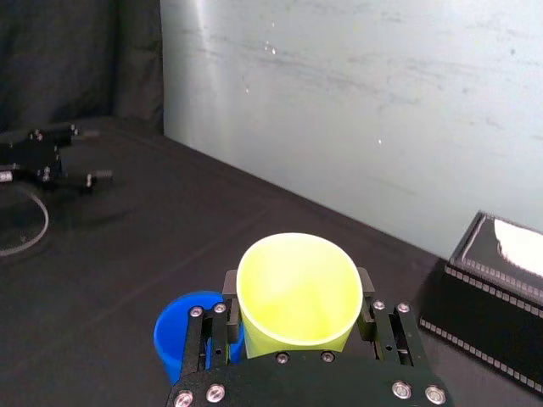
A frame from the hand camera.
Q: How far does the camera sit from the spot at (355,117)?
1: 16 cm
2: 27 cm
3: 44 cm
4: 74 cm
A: 4: 74 cm
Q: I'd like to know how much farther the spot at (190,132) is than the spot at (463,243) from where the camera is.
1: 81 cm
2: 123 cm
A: 1: 81 cm
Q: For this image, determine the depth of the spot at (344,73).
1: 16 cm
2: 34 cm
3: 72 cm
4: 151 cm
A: 3: 72 cm
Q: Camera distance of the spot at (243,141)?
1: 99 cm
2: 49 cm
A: 1: 99 cm
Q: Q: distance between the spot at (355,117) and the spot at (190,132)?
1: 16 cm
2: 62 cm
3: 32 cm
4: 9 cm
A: 2: 62 cm
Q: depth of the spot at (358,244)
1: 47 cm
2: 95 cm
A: 1: 47 cm
